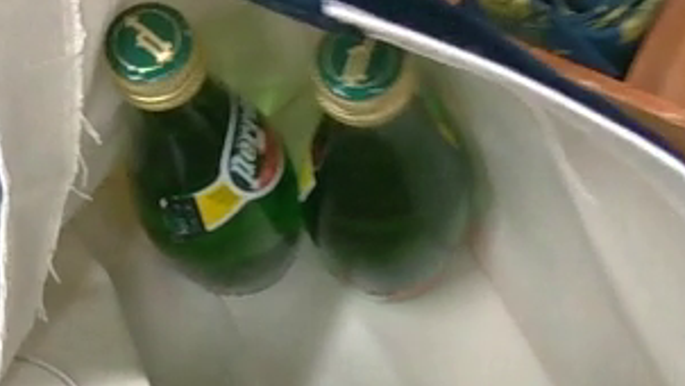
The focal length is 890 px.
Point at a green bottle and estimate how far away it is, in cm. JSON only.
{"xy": [214, 180], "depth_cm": 29.6}
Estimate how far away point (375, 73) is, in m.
0.236
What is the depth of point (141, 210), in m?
0.324
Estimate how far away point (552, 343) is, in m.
0.393
